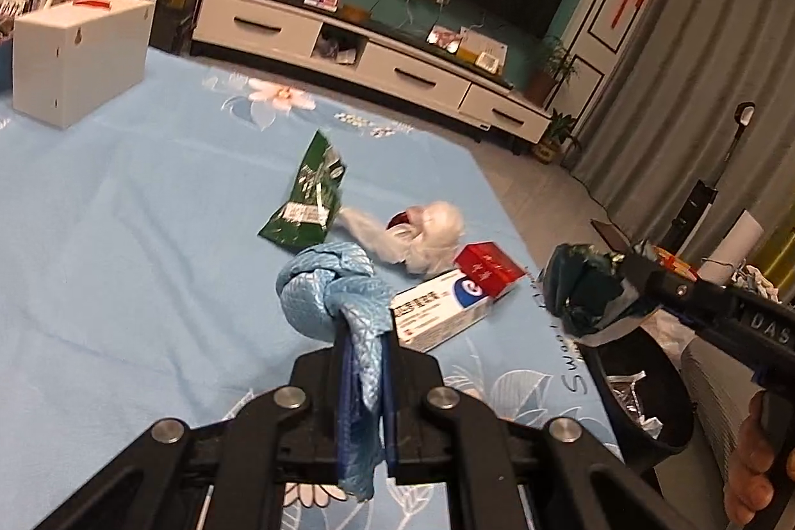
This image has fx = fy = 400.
Stitching this image onto the left end of a panorama, would the light blue cloth located at (71,287) sit nearer the stitch line than the far edge?
Answer: No
If a function returns true when its first argument is farther from the camera, does `check(the green wrapper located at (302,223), the blue rag)` return true?
Answer: Yes
If the green wrapper is ranked as less distant from the camera than the blue rag, is that ranking wrong or correct?
Answer: Wrong
